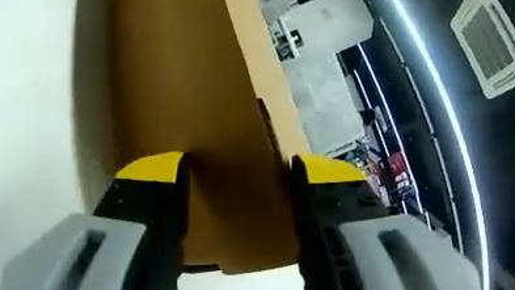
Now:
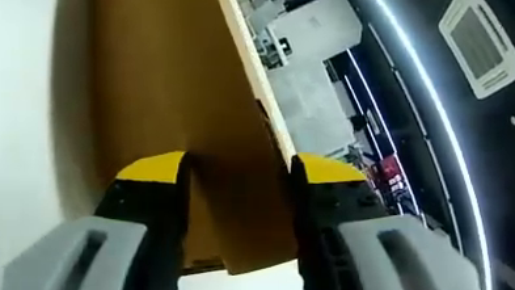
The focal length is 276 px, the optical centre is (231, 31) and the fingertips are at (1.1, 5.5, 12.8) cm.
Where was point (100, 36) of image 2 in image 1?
[121, 21]
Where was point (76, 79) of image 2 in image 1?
[97, 68]
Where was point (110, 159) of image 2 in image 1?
[131, 153]
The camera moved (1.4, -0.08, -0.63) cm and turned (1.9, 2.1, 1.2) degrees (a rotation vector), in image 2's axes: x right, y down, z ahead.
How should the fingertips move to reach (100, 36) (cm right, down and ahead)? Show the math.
Same point in image 1: (121, 21)
Lens distortion: too large to triangulate
Depth: about 19.1 cm
Right of the camera: about -9.9 cm
Down from the camera: about 0.4 cm
From the fingertips = (right, down, depth) - fingertips = (-9.9, 0.4, 19.1) - (1.1, 5.5, 12.8) = (-11.0, -5.1, 6.3) cm
Between the fingers? no
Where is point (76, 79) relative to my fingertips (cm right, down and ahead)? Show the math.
Same point in image 1: (97, 68)
Lens distortion: too large to triangulate
Depth: about 16.8 cm
Right of the camera: about -10.8 cm
Down from the camera: about 3.4 cm
From the fingertips = (right, down, depth) - fingertips = (-10.8, 3.4, 16.8) - (1.1, 5.5, 12.8) = (-11.9, -2.1, 4.0) cm
Between the fingers? no
